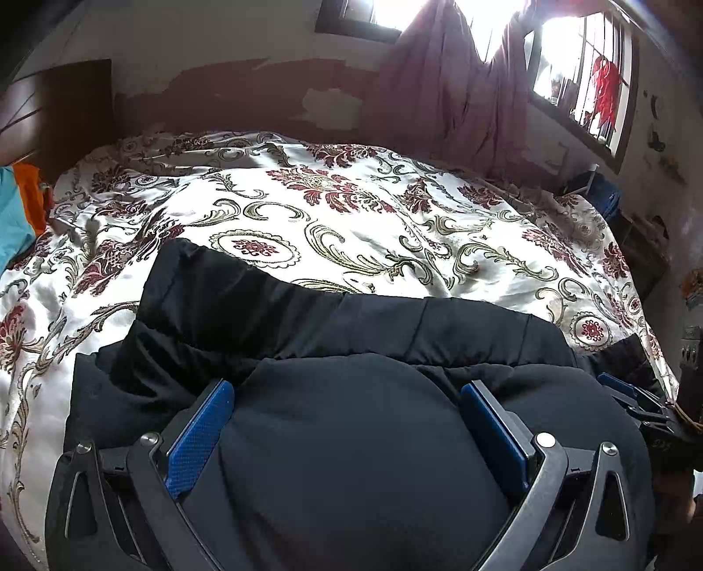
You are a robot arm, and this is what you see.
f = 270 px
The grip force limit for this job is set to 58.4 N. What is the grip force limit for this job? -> The grip force limit is 58.4 N.
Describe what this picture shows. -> A gripper's jaws with blue pads are at a dark padded item on a bed with a white, red and gold patterned cover, with a pink curtain and bright windows behind.
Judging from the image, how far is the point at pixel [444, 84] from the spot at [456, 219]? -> about 683 millimetres
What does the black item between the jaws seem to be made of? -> Padded fabric
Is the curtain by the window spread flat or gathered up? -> Gathered up
